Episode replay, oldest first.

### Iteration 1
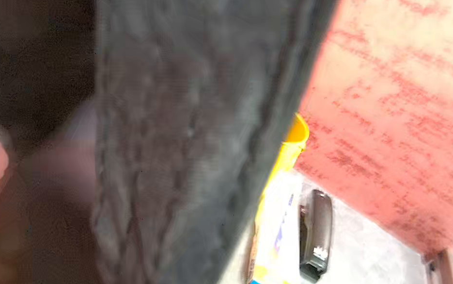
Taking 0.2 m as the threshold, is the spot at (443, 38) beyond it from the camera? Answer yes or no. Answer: yes
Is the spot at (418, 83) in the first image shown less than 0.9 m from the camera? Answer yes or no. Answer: yes
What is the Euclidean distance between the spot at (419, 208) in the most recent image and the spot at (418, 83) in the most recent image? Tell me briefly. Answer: 0.191 m

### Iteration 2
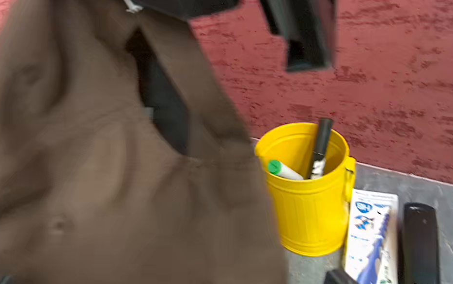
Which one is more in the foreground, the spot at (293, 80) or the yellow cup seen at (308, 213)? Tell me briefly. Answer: The yellow cup seen at (308, 213) is closer to the camera.
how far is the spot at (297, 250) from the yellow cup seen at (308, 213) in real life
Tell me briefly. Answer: About 0.063 m, straight-line.
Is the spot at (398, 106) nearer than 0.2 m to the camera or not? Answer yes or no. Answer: no
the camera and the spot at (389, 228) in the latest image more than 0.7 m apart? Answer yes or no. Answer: no

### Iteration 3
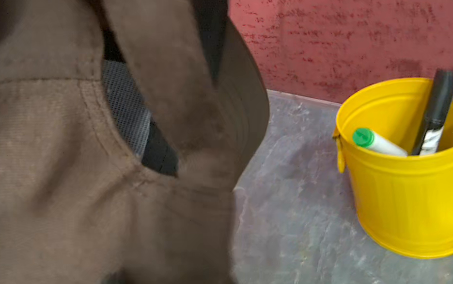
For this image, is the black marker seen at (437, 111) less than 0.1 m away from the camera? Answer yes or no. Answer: no
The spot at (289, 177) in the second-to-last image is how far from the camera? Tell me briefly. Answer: Around 0.387 m.
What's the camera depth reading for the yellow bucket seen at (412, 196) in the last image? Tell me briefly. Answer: Approximately 0.288 m.
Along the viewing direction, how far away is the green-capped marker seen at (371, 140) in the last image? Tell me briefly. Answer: Looks like 0.280 m.
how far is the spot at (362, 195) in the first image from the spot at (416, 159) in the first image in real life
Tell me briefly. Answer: Somewhere around 0.098 m.
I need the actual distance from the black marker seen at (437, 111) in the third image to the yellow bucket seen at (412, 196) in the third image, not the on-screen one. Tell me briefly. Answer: Around 0.067 m.
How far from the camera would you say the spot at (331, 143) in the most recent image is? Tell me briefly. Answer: Looks like 0.457 m.
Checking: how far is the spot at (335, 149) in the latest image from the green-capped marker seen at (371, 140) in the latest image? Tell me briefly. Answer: Roughly 0.173 m in a straight line.
